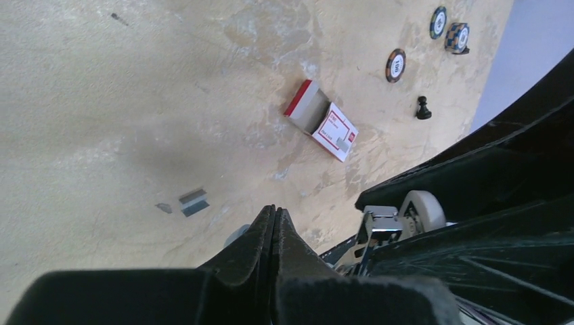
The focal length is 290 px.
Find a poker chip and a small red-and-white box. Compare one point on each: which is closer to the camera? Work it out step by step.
Poker chip: pixel (397, 57), depth ≈ 34.3 cm
Small red-and-white box: pixel (313, 113), depth ≈ 27.1 cm
Comparison: 27.1 < 34.3
Answer: small red-and-white box
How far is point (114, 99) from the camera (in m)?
0.166
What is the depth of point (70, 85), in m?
0.151
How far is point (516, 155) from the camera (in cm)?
13.1
